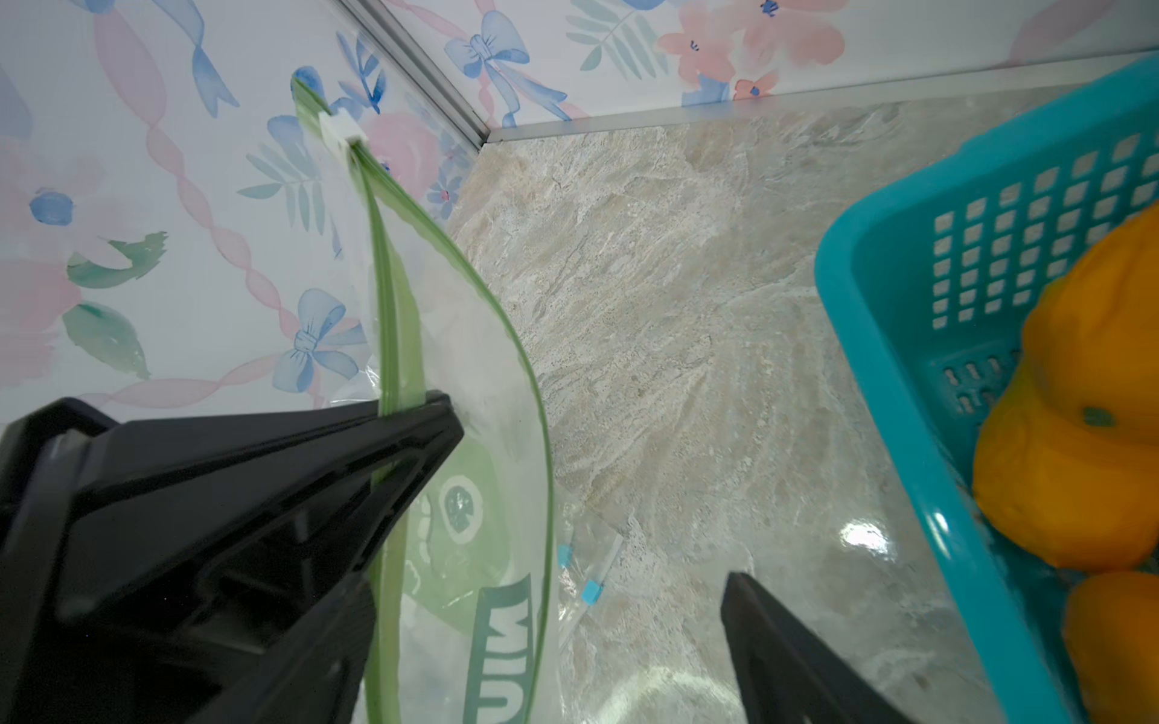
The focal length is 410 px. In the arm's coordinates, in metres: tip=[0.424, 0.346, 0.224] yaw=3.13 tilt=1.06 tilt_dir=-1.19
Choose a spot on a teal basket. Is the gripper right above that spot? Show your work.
Teal basket: pixel (939, 257)
Spot straight below the gripper: (744, 591)
Gap right in the picture ≈ 0.125 m
Gap up in the picture ≈ 0.128 m
Picture right, in the arm's axes = (cos(yaw), sin(yaw)) = (cos(3.13), sin(3.13)) = (-1.000, 0.012)
Picture up, in the arm's axes = (-sin(yaw), cos(yaw)) = (-0.012, -1.000)
Move = gap right × picture right + gap up × picture up = 0.125 × (-1.000, 0.012) + 0.128 × (-0.012, -1.000) = (-0.127, -0.127) m
New position = tip + move = (0.424, 0.346) + (-0.127, -0.127) = (0.297, 0.219) m
Length of the move = √((-0.127)² + (-0.127)²) = 0.180 m
Lined up (within 0.02 m)? 0.180 ≥ 0.02, so no
